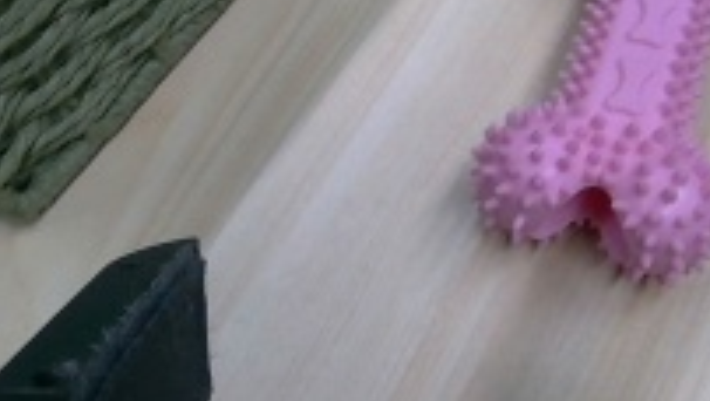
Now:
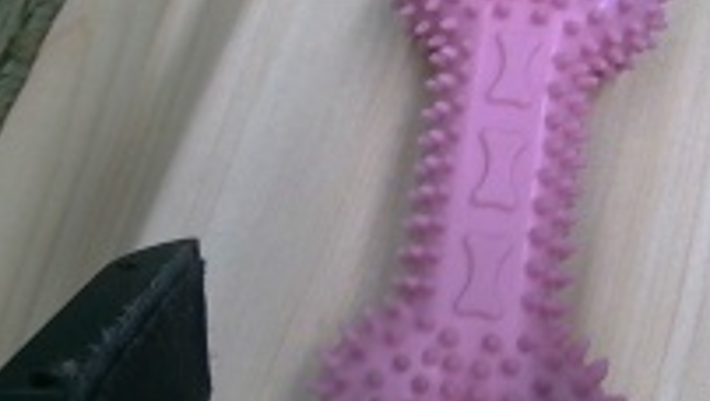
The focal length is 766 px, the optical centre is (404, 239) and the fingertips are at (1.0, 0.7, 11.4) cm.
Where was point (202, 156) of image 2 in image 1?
[402, 23]
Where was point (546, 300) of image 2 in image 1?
[678, 113]
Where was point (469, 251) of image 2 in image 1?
[621, 69]
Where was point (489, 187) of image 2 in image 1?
[642, 29]
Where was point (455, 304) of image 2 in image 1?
[605, 101]
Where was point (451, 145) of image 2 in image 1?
[616, 1]
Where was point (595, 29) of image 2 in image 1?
out of view
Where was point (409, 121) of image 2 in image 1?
[570, 18]
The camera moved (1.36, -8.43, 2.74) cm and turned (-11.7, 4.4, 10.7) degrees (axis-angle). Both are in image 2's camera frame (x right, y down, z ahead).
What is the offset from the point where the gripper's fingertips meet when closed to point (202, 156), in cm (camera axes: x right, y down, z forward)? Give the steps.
Same point in image 1: (402, 23)
Lens distortion: small
Without the rotation = (402, 23) rotated by (11.7, -4.4, -10.7) degrees = (281, -149)
Parallax in y = -149 - 156 = -305 px
Pixels from centre = -149 - 239 = -388 px
Depth = (focal length * move down - pixels from centre * move ahead) / parallax = (766 * (-8.43) - (-388) * 2.74) / (-305) = (-6457.38 - (-1063.12)) / (-305) = -5394.26 / (-305) = 17.7 cm
Right of the camera = (x - centre x) * depth / focal length = (202 - 404) * 17.7 / 766 = -4.7 cm
Down from the camera = (y - centre y) * depth / focal length = (156 - 239) * 17.7 / 766 = -1.9 cm
Offset = (right, down, depth) - fingertips = (-4.7, -1.9, 17.7) - (1.0, 0.7, 11.4) = (-5.7, -2.6, 6.3) cm
Would closing now pinch that exact spot? no
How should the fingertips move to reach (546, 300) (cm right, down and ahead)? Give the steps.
Same point in image 1: (678, 113)
Lens distortion: small
Without the rotation = (678, 113) rotated by (11.7, -4.4, -10.7) degrees = (584, -96)
Parallax in y = -96 - 300 = -396 px
Pixels from centre = -96 - 239 = -335 px
Depth = (focal length * move down - pixels from centre * move ahead) / parallax = (766 * (-8.43) - (-335) * 2.74) / (-396) = (-6457.38 - (-917.9)) / (-396) = -5539.48 / (-396) = 14.0 cm
Right of the camera = (x - centre x) * depth / focal length = (546 - 404) * 14.0 / 766 = 2.6 cm
Down from the camera = (y - centre y) * depth / focal length = (300 - 239) * 14.0 / 766 = 1.1 cm
Offset = (right, down, depth) - fingertips = (2.6, 1.1, 14.0) - (1.0, 0.7, 11.4) = (1.6, 0.4, 2.6) cm
Would closing now pinch that exact spot? no
